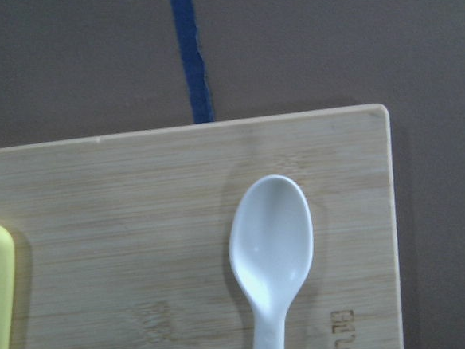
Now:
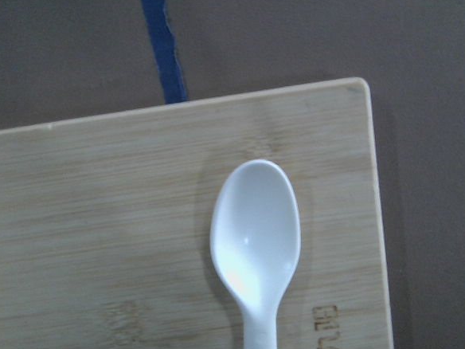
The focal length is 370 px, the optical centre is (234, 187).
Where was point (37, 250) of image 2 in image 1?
[79, 252]
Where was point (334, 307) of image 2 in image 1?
[351, 311]
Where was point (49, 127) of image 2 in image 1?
[98, 140]
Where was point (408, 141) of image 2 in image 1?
[421, 161]
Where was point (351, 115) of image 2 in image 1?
[372, 138]
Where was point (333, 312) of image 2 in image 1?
[349, 316]
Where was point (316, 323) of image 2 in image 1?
[334, 326]
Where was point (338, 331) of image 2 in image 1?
[353, 334]
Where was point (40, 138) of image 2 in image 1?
[87, 149]
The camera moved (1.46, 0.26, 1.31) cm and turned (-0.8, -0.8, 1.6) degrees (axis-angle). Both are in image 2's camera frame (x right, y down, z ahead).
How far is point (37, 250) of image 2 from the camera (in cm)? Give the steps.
In image 1: (79, 252)
Lens distortion: small
With the camera's turn undone = (79, 252) rotated by (0.8, 0.8, -1.6) degrees = (87, 251)
Disparity in x = 87 - 37 = 50 px
Pixels from centre = 87 - 234 = -147 px
Depth = (focal length * move right - pixels from centre * move ahead) / disparity = (370 * 1.46 - (-147) * 1.31) / 50 = (540.2 - (-192.57)) / 50 = 732.77 / 50 = 14.7 cm
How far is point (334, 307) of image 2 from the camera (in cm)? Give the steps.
In image 1: (351, 311)
Lens distortion: small
With the camera's turn undone = (351, 311) rotated by (0.8, 0.8, -1.6) degrees = (360, 302)
Disparity in x = 360 - 334 = 26 px
Pixels from centre = 360 - 234 = 126 px
Depth = (focal length * move right - pixels from centre * move ahead) / disparity = (370 * 1.46 - 126 * 1.31) / 26 = (540.2 - 165.06) / 26 = 375.14 / 26 = 14.4 cm
